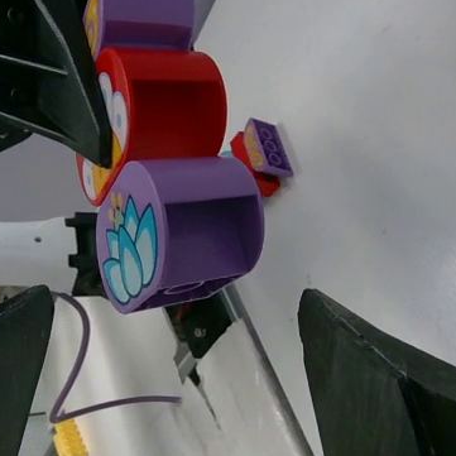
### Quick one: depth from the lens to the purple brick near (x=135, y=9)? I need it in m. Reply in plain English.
Roughly 0.152 meters.

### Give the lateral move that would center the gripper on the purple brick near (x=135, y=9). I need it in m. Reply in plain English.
My estimate is 0.012 meters to the left.

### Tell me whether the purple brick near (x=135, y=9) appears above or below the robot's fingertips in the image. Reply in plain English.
The purple brick near (x=135, y=9) appears above the robot's fingertips in the image.

